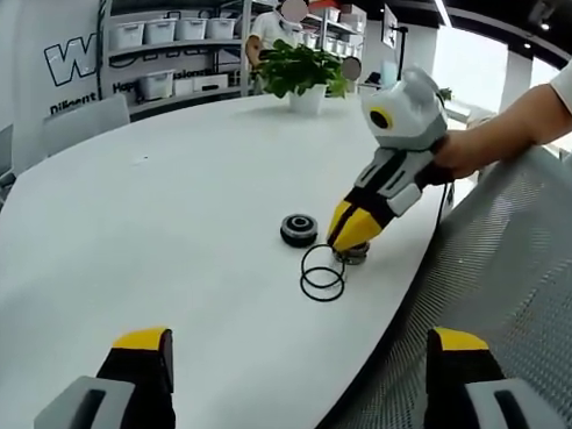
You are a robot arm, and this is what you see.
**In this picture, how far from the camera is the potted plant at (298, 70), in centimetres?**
80.1 centimetres

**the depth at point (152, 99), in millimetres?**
1927 millimetres

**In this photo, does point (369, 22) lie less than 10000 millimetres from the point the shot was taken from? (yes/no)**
yes

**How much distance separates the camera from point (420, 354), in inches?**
6.2 inches

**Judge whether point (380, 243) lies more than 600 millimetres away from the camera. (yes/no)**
no

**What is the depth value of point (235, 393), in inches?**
5.7 inches

